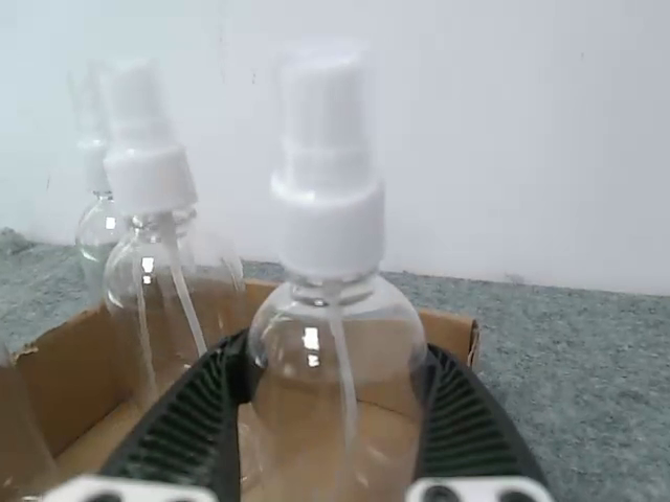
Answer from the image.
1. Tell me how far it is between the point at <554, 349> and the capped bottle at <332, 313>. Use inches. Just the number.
8.0
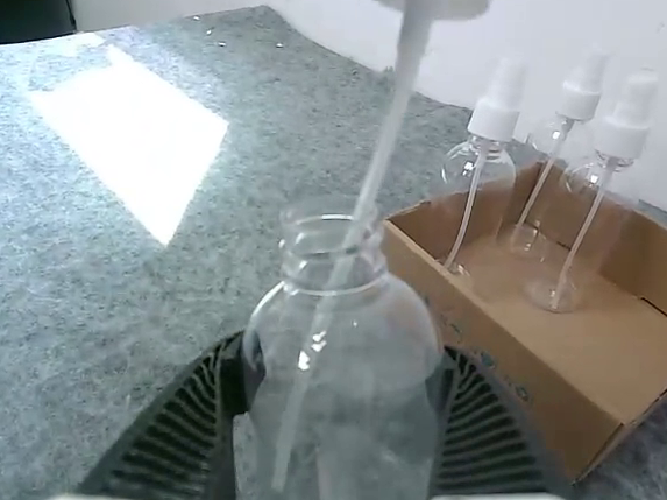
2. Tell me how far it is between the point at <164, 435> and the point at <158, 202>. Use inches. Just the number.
13.1
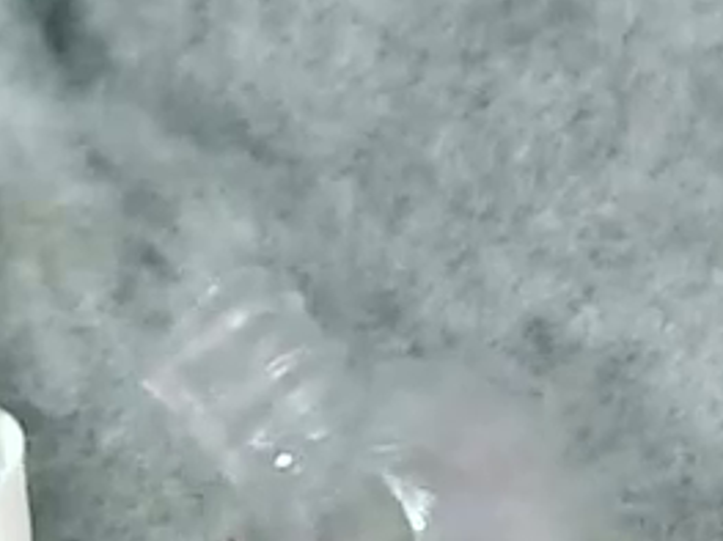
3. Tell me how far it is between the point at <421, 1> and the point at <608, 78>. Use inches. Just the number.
0.9
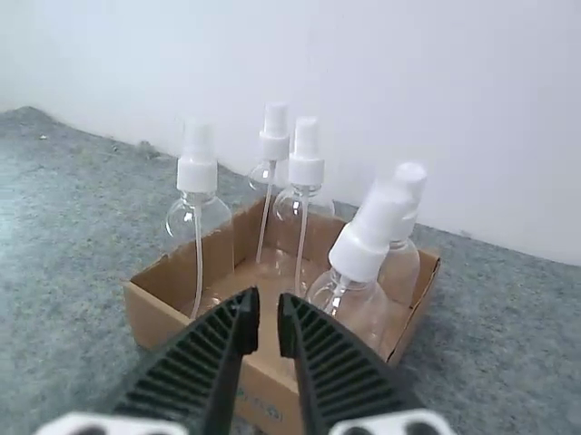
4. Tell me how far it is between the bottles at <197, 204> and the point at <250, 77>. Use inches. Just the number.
10.6
